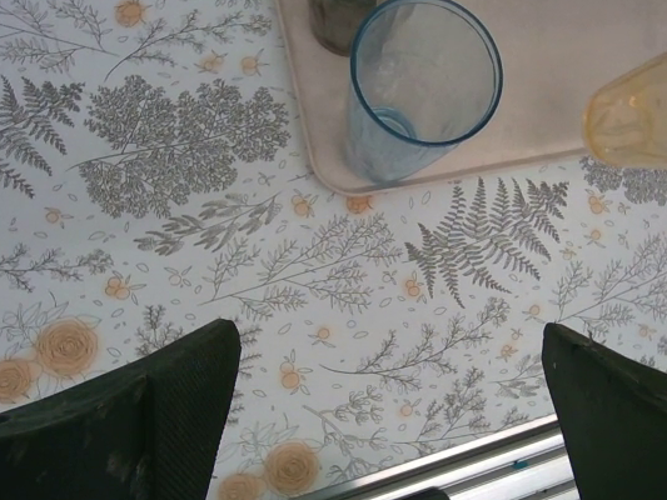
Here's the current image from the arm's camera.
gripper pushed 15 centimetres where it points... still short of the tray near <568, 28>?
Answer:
Yep.
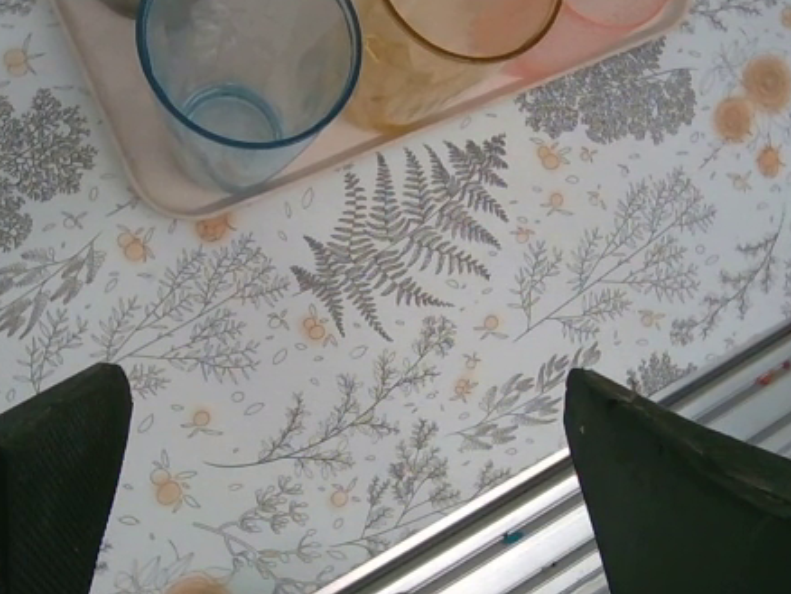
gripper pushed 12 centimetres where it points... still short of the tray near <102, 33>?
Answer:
Yep.
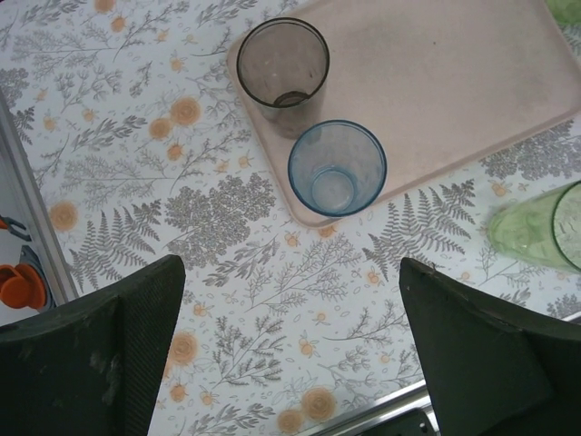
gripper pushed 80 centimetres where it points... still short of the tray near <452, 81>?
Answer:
Nope.
